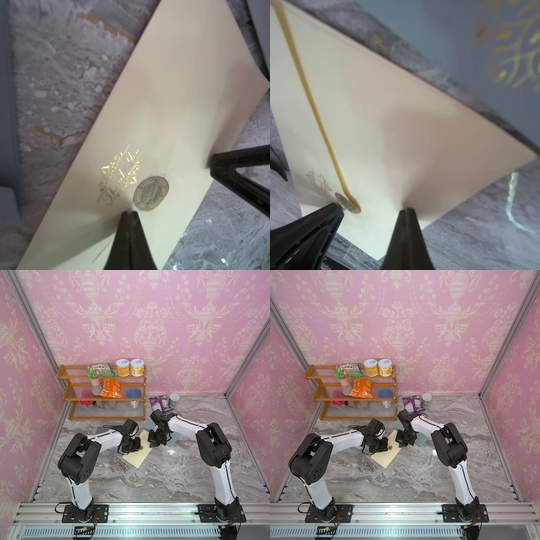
| camera-nearest of point <249, 243> and point <246, 124> | point <246, 124> |
| estimated 3D distance, the gold seal at <151, 195> to point <175, 45> | 8.5 cm |
| Euclidean point <37, 153>–point <161, 157> | 6.9 cm |
| point <37, 153> z distance from camera | 6.6 cm |
| point <161, 157> distance from lens | 9.7 cm |
| point <104, 89> camera depth | 7.2 cm |
